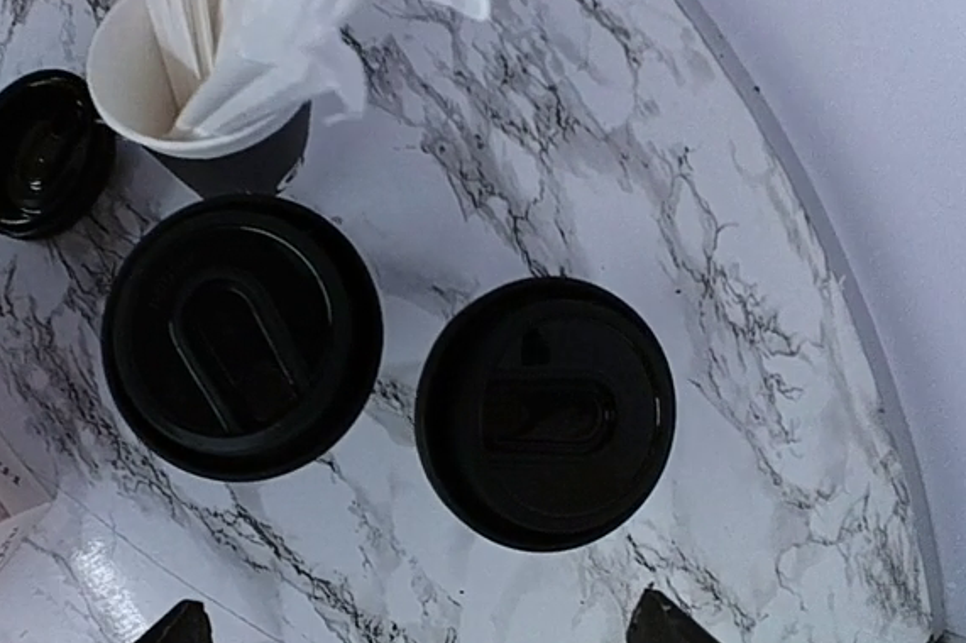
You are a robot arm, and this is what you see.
Prompt: Which side of the lidless white cup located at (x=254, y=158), left or right as the camera sees it, would you poke so that it slides closer to the black lid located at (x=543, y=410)?
Response: Left.

Prompt: Suppose the lidless white cup was the goal and the gripper had been traveling to the right as the camera sees it. Has it stopped short or overshot?
Response: Overshot.

